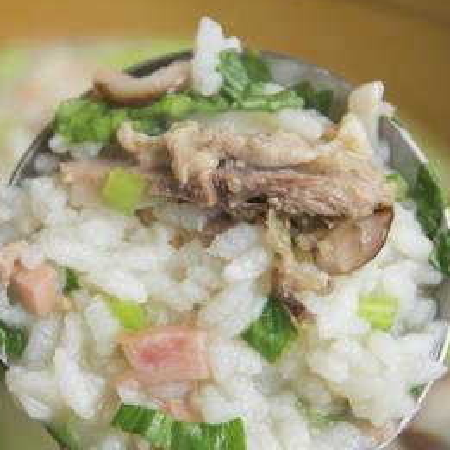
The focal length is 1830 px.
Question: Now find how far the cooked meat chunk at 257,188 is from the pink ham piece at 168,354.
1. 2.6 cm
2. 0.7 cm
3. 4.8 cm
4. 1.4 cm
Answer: 1.

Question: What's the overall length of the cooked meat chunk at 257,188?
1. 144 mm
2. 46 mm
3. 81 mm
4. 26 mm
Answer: 2.

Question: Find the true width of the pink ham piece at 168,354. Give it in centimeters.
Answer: 0.8 cm

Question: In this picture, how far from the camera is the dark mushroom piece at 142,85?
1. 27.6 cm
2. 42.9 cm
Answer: 1.

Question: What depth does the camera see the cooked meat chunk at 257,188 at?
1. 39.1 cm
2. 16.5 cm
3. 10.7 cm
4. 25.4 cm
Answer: 4.

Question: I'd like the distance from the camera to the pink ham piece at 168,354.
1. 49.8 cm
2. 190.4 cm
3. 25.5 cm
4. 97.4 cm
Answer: 3.

